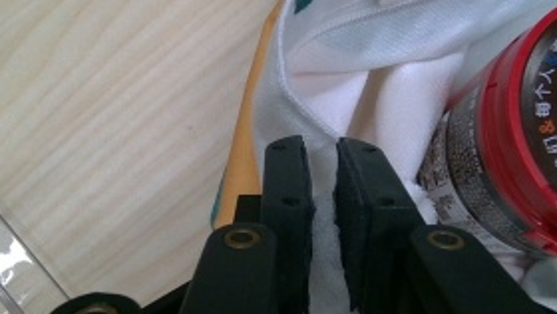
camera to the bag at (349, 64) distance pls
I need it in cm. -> 12.6 centimeters
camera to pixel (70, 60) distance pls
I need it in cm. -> 18.1 centimeters
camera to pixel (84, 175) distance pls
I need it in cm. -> 17.1 centimeters
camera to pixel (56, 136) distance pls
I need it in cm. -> 17.4 centimeters
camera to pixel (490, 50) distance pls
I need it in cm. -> 15.5 centimeters
